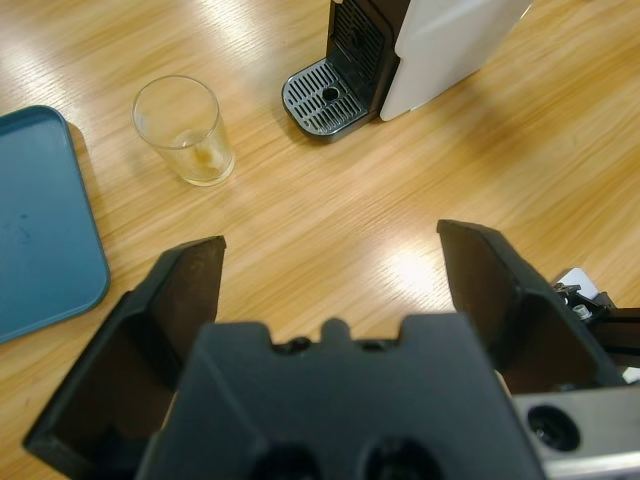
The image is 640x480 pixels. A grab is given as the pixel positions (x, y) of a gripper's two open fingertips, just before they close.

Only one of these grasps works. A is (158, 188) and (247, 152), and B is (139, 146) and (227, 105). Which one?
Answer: B

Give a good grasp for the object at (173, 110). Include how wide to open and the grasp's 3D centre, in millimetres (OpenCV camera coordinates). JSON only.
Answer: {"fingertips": [[141, 149], [228, 107]], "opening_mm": 90, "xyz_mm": [-134, -125, 281]}

